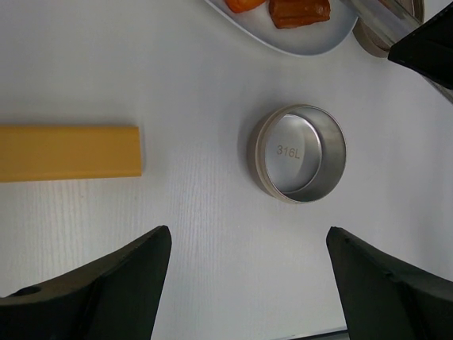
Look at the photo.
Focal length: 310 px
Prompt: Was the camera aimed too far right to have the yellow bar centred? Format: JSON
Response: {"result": "yes"}

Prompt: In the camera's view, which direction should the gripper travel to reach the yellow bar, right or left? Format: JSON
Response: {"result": "left"}

